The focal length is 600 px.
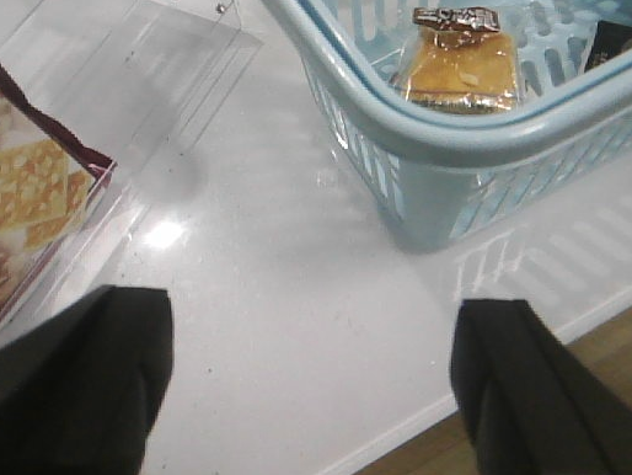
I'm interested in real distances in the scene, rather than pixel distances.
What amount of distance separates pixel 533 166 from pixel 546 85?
5.73 inches

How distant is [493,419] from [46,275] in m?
0.393

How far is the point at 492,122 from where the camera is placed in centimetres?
23.0

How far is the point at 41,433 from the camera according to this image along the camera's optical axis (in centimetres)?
7.8

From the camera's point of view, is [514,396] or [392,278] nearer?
[514,396]

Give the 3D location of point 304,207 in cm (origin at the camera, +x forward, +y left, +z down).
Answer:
(43.0, 0.8, -2.2)

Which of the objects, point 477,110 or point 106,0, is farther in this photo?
point 106,0

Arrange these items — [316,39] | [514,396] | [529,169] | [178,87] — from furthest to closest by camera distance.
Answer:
[178,87] > [529,169] > [316,39] > [514,396]

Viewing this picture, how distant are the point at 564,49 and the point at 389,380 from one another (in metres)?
0.286

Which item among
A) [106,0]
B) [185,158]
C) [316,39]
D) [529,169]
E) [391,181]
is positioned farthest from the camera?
[106,0]

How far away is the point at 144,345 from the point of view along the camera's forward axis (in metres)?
0.096

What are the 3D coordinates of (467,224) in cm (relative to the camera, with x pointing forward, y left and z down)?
(37.4, -9.4, -0.8)

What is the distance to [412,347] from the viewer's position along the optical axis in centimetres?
38.1

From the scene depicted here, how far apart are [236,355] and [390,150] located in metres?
0.200

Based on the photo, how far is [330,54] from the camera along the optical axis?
25.0 centimetres

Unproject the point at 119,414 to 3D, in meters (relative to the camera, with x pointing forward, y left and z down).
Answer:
(0.082, 0.026, 0.023)

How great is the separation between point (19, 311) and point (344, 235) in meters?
0.225

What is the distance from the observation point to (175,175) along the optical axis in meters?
0.452

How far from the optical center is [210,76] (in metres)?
0.489

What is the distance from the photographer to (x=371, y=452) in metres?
0.357

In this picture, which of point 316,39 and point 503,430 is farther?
point 316,39

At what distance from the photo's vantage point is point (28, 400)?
78 millimetres

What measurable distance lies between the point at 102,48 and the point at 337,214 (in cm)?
26.3
